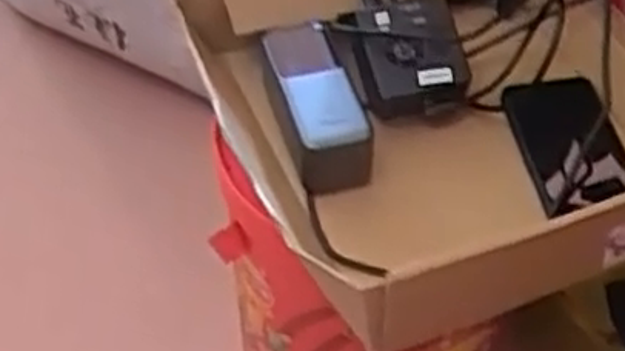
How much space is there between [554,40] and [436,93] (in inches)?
4.77

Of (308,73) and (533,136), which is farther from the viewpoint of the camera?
(533,136)

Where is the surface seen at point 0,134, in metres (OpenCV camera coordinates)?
(-0.398, -0.053, 1.401)

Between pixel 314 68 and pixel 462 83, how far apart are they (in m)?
0.112

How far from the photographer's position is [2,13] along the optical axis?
134.9 cm

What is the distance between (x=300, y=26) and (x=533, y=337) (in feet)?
1.274

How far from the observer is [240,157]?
74.1 cm

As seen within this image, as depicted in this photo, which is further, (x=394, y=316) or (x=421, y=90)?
(x=421, y=90)

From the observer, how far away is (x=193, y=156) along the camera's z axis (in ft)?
4.280

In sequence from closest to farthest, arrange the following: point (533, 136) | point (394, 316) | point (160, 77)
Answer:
point (394, 316) < point (533, 136) < point (160, 77)

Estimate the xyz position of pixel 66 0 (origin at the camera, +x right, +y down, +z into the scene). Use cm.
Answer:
(-27.0, -19.3, 119.9)

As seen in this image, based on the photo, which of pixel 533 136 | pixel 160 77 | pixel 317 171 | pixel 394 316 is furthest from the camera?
pixel 160 77

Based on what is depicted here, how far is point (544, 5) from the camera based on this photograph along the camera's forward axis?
86.2 centimetres

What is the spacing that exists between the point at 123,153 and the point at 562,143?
0.655 meters

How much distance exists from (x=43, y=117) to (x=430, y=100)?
0.718 meters

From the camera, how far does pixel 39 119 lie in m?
1.390

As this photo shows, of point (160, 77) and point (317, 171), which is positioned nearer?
point (317, 171)

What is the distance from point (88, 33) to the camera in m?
1.225

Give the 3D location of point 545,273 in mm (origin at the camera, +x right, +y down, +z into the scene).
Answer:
(152, 64, 697)

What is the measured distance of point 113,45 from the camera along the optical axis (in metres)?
1.222

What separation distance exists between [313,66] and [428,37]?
0.293 feet

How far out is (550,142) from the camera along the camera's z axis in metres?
0.867

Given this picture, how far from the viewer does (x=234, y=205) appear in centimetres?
79.8
